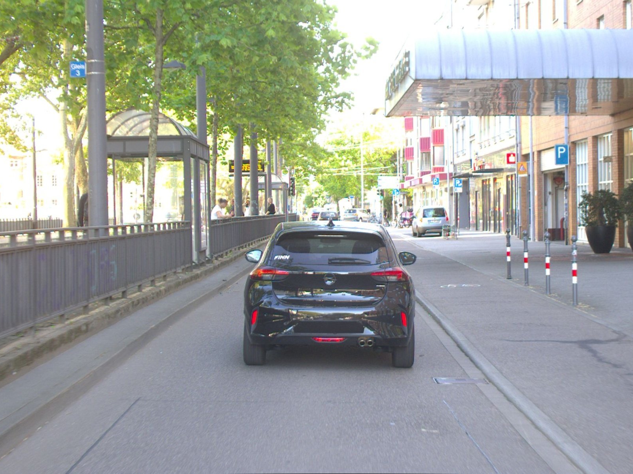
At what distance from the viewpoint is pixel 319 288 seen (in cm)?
1249

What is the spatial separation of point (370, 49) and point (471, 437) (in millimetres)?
16147

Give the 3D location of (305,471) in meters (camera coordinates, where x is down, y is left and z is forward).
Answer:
(1.38, 0.06, 8.01)

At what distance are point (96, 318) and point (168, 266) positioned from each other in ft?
19.8

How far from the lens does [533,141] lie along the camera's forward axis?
62.8 metres

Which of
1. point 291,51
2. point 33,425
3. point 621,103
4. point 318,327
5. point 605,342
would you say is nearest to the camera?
point 33,425

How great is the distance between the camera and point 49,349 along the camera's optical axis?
11.8 metres

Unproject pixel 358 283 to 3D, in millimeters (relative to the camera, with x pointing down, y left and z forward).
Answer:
(421, -383, 12409)

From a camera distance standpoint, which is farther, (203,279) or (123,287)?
(203,279)

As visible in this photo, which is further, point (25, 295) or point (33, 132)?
point (33, 132)

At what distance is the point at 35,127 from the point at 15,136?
185cm

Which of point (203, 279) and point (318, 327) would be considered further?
point (203, 279)

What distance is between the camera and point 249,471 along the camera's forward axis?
8.25 m

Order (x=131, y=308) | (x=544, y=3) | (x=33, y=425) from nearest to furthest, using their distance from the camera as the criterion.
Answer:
(x=33, y=425) < (x=131, y=308) < (x=544, y=3)

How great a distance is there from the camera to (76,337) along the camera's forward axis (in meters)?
12.9

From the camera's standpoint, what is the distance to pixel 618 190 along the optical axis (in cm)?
3944

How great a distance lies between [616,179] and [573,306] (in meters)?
26.8

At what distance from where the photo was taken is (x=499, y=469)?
322 inches

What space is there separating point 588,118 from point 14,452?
43.3m

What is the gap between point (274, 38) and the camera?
77.2 feet

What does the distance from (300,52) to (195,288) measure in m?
4.50

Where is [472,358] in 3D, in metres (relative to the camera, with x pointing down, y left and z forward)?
(1.30, -1.68, 14.61)

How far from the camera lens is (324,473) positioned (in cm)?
798
